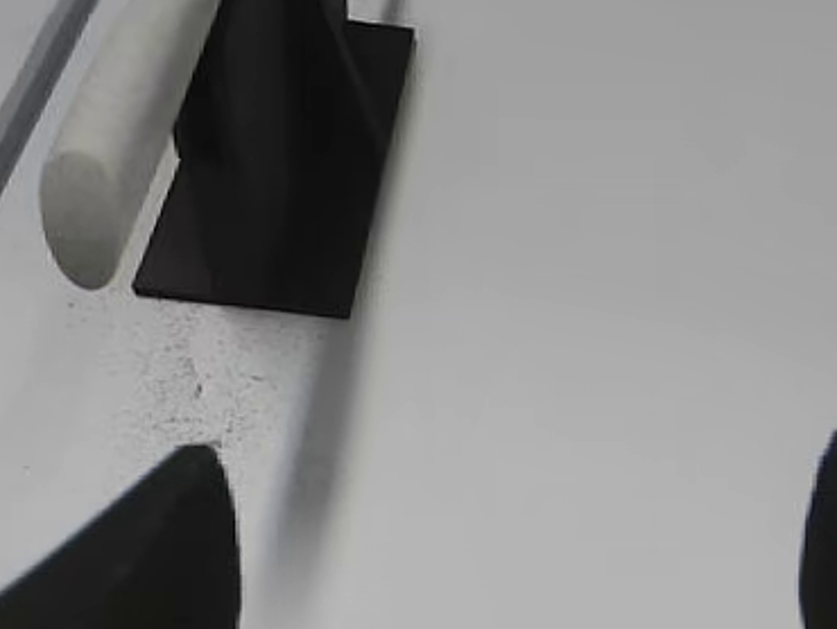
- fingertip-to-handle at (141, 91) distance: 18.2cm
